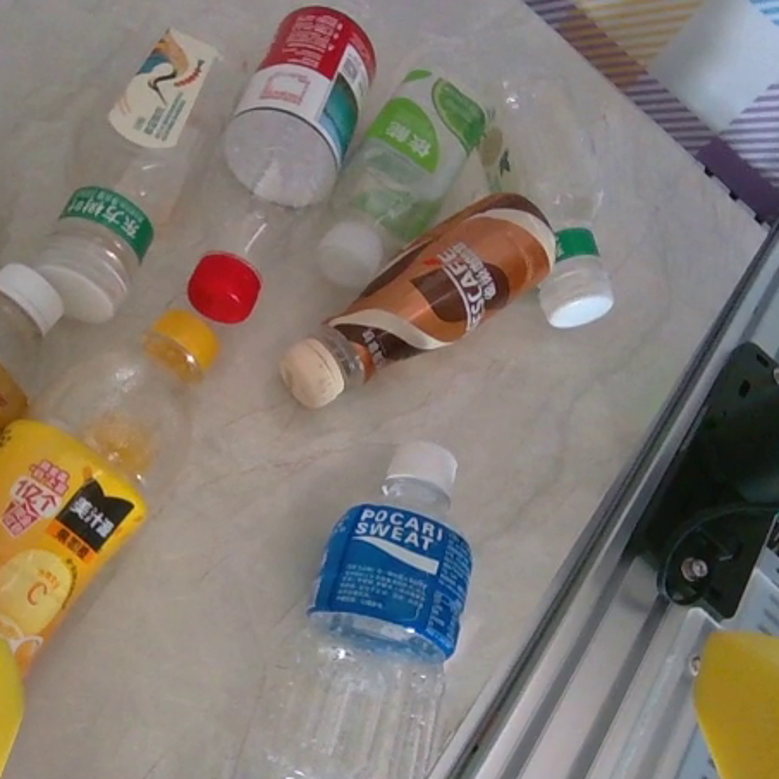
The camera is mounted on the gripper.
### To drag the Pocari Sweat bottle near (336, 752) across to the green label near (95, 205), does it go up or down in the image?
up

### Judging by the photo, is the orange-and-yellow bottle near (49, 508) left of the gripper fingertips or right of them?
left

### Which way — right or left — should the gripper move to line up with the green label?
left

